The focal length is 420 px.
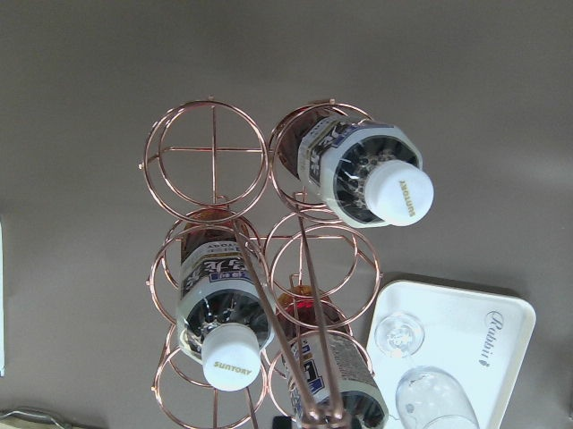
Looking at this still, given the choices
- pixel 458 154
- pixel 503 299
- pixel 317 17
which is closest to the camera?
pixel 317 17

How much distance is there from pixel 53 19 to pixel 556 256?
2.464ft

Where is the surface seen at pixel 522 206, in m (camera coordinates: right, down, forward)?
(0.331, -0.014, 0.584)

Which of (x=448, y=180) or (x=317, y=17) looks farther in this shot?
(x=448, y=180)

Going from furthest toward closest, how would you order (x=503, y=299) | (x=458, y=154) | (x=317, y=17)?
(x=503, y=299), (x=458, y=154), (x=317, y=17)

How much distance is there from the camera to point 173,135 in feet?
1.81

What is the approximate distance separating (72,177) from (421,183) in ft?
1.63

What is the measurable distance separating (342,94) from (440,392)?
41.8 centimetres

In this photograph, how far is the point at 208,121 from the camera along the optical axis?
548 mm

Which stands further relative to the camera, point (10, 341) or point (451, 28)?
point (10, 341)

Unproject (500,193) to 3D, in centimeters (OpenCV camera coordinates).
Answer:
(29.8, -3.3, 58.0)

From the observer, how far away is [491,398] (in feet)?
2.13

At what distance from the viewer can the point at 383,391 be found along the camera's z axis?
2.116 ft

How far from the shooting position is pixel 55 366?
623 millimetres

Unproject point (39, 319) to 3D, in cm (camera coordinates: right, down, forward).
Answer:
(-36.0, 15.0, 60.6)

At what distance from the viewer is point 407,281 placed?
600 millimetres

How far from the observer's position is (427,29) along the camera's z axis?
52.9 centimetres

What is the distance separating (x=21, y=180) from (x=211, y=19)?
0.33 meters

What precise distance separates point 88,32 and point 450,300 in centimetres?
61.1

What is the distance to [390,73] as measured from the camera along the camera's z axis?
21.26 inches

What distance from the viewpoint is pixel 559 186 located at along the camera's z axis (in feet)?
1.90

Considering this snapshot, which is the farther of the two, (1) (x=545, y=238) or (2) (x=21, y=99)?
(1) (x=545, y=238)

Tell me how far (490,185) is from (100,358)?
61.7 centimetres
